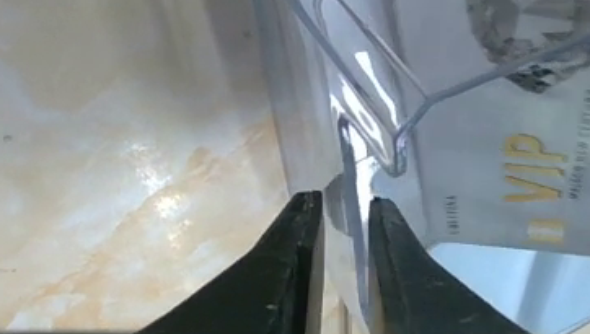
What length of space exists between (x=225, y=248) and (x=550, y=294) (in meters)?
0.151

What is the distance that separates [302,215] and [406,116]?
0.092 feet

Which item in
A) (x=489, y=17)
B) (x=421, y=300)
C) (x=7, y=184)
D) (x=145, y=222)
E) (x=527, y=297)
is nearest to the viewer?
(x=421, y=300)

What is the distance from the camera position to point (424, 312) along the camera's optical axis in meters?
0.085

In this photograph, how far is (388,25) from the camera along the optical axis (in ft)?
0.397

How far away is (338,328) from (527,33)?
15.3cm

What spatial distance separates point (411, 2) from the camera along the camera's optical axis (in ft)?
0.389

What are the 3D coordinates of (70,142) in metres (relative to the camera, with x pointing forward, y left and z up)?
(0.148, 0.046, 0.005)

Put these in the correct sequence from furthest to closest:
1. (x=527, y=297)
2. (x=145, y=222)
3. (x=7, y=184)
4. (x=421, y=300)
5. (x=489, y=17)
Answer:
1. (x=527, y=297)
2. (x=145, y=222)
3. (x=7, y=184)
4. (x=489, y=17)
5. (x=421, y=300)

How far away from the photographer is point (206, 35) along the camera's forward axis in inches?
5.64

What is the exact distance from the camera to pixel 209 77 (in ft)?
0.496

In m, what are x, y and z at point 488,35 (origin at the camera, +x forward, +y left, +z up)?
(0.120, -0.034, 0.023)

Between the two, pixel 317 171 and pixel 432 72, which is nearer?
pixel 432 72

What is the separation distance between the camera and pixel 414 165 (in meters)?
0.149

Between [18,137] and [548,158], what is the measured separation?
10.5cm

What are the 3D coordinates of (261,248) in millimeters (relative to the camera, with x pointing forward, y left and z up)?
(111, 5, -12)

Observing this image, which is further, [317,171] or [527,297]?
[527,297]

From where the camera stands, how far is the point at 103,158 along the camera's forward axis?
0.507 ft

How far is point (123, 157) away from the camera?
15.7 centimetres

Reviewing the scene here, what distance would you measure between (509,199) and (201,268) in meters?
0.085

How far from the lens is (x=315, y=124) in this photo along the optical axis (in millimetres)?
146

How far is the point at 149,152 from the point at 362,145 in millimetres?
49

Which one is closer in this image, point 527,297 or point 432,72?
point 432,72
